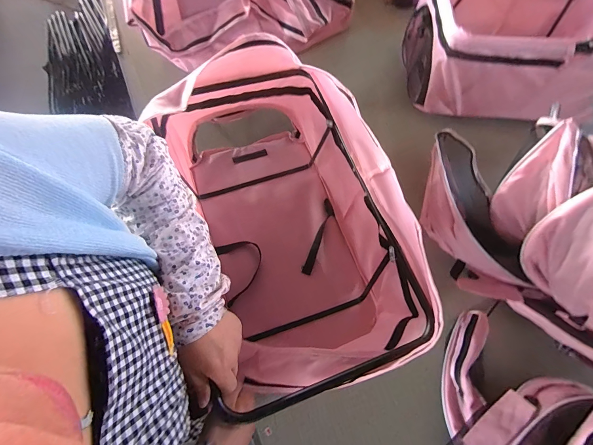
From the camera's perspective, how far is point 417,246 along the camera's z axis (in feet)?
1.41

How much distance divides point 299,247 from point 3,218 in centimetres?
52.6

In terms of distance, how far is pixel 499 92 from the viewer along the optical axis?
2.320 feet

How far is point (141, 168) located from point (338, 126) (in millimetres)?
340

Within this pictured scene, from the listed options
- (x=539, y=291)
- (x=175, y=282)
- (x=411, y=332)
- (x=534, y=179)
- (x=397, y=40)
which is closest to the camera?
(x=175, y=282)

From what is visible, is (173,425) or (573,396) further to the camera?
(573,396)

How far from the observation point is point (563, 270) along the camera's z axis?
49.3 cm

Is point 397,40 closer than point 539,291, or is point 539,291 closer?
point 539,291

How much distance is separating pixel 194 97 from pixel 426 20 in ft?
1.99

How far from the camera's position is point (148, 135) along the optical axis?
0.33 m

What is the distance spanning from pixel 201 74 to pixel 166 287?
0.40 meters

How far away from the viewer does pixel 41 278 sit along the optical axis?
20.1 cm

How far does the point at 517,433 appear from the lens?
0.47 meters

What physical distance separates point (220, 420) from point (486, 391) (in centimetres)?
55.0

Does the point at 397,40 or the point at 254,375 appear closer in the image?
the point at 254,375

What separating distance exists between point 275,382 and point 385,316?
258 mm

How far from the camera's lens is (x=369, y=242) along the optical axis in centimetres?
61.1

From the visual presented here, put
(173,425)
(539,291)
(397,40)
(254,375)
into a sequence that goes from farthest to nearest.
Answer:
(397,40) > (539,291) > (254,375) > (173,425)

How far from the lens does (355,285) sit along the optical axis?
62.3 cm

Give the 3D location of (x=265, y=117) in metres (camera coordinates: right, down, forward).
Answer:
(-0.099, -0.331, 0.911)

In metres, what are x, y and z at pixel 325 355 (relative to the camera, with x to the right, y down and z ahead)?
(0.043, 0.198, 0.431)

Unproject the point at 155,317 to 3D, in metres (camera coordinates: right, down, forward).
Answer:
(-0.142, 0.096, 0.292)

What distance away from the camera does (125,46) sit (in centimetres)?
87.9
